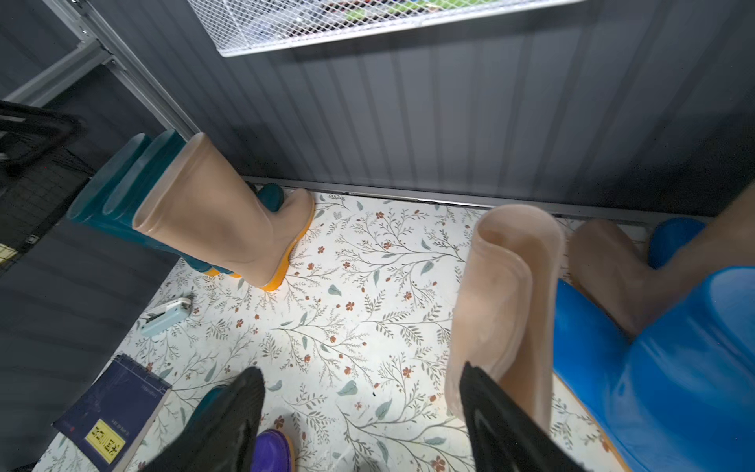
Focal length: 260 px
hand move to the bright blue rain boot near <667, 389> (cm): 21.4 to the right, 9.0 down, 6.1 forward
the close beige boot near <635, 292> left-right offset (cm): 31.9 to the right
